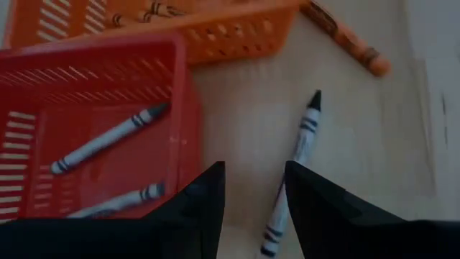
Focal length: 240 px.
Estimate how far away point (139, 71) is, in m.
0.121
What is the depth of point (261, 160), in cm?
13.4
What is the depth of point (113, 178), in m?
0.152
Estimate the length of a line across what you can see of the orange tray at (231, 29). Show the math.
True span ~ 14.4 cm
Opposite edges: (7, 32), (288, 32)
Apparent span = 288 - 7 = 281 px
